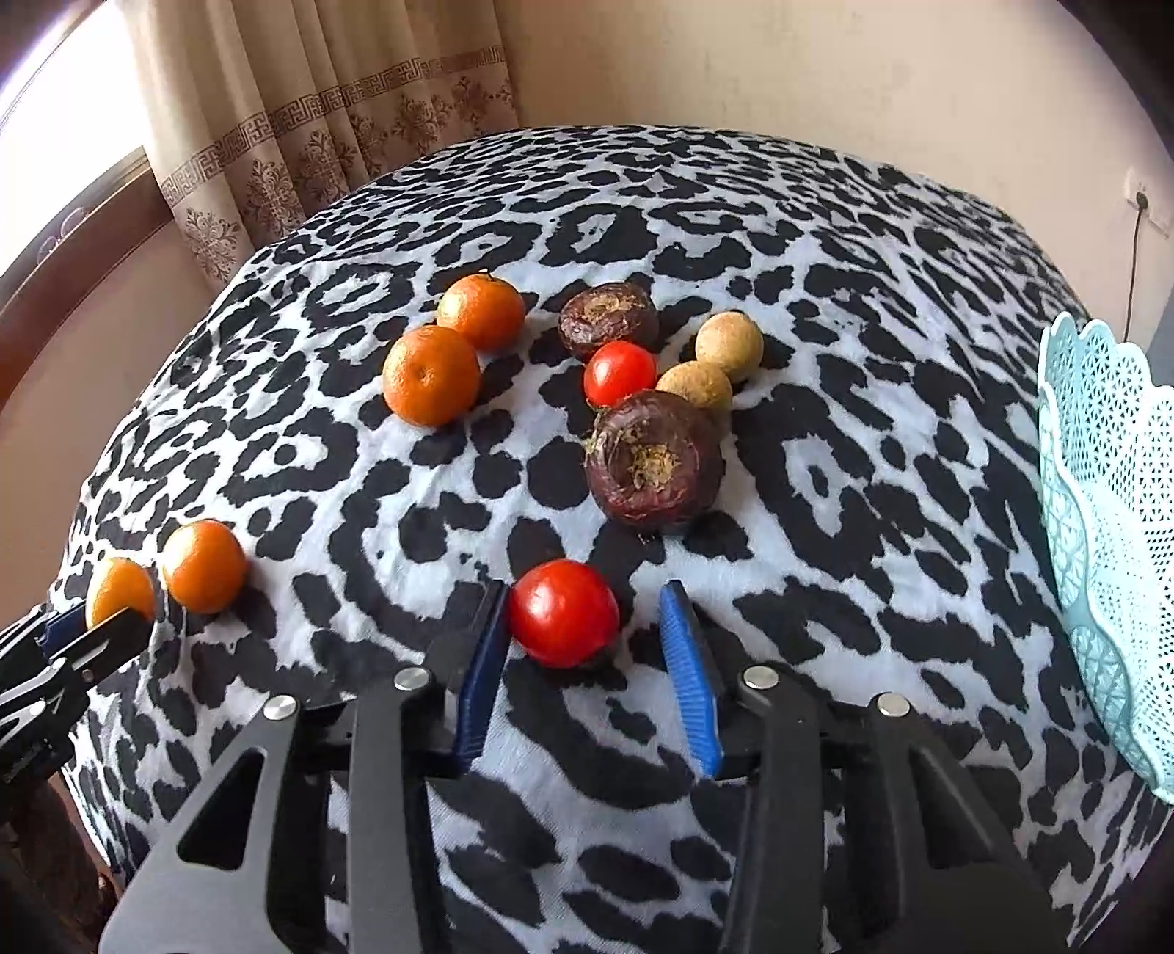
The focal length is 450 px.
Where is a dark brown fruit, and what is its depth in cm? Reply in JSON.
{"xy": [654, 452], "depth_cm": 12.8}
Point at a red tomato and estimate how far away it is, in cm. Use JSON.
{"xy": [564, 614], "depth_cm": 10.6}
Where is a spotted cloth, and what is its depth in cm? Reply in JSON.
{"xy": [870, 544], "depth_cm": 12.3}
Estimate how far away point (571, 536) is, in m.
0.141
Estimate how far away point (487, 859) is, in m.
0.086
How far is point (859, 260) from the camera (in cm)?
20.1
